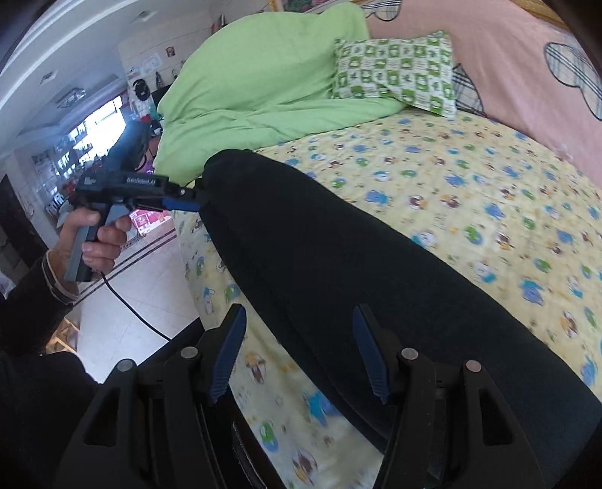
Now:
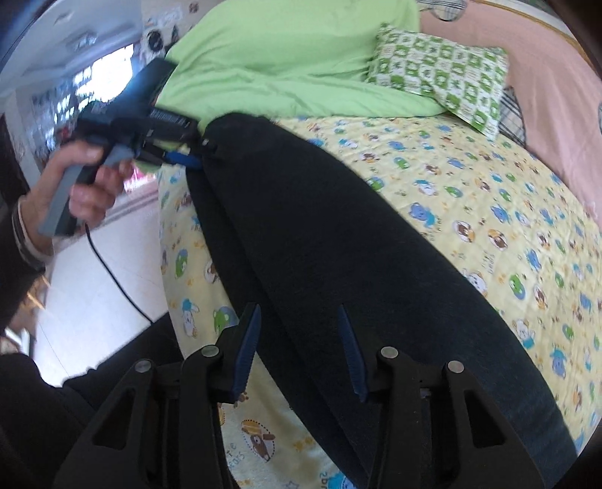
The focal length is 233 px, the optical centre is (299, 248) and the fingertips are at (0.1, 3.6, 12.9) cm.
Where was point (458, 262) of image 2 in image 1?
[408, 226]
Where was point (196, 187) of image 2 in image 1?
[204, 214]
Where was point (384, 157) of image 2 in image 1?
[347, 161]
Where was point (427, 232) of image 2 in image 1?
[380, 209]
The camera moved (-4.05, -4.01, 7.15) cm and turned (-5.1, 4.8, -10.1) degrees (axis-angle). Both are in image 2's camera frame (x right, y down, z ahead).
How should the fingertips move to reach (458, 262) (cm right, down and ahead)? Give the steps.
Match in image 1: (408, 226)
Lens distortion: too large to triangulate
Depth by eye ≈ 18.2 cm
Right of the camera ≈ 15.1 cm
Down from the camera ≈ 1.3 cm
Offset = (right, down, depth) - fingertips = (15.1, 1.3, 18.2) - (0.1, 3.6, 12.9) = (15.0, -2.3, 5.3) cm
Would the fingertips close on that exact spot? no
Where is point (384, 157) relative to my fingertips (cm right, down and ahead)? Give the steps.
Match in image 1: (347, 161)
Lens distortion: too large to triangulate
Depth by eye ≈ 29.6 cm
Right of the camera ≈ 12.0 cm
Down from the camera ≈ -12.9 cm
Offset = (right, down, depth) - fingertips = (12.0, -12.9, 29.6) - (0.1, 3.6, 12.9) = (11.9, -16.5, 16.7) cm
Would the fingertips close on that exact spot? no
